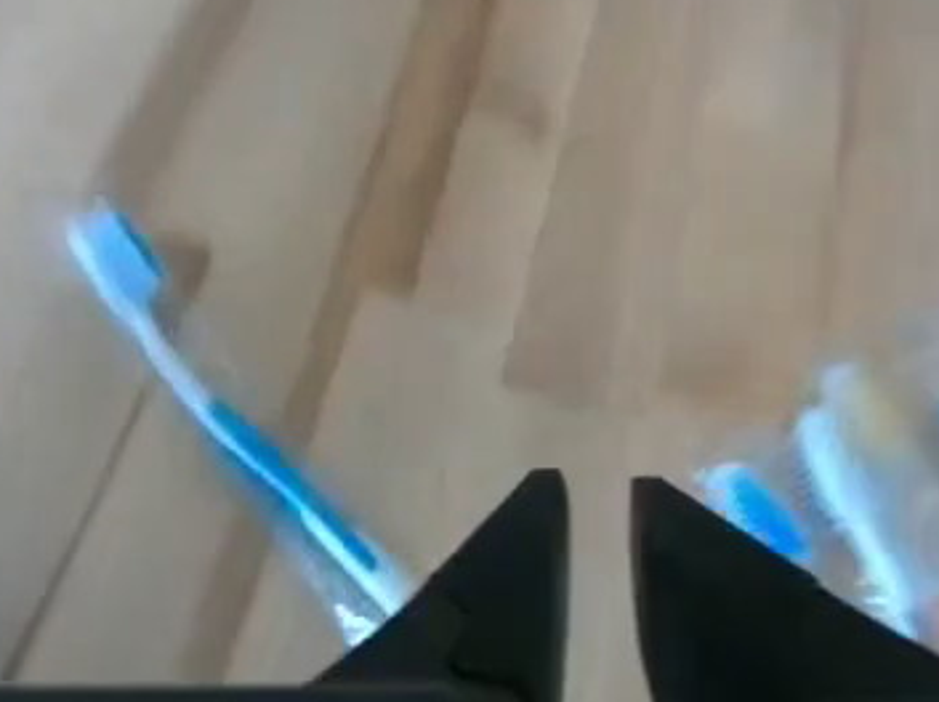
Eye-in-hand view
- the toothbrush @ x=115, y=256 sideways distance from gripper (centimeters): left by 12.4
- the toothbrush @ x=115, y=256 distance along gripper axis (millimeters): 137
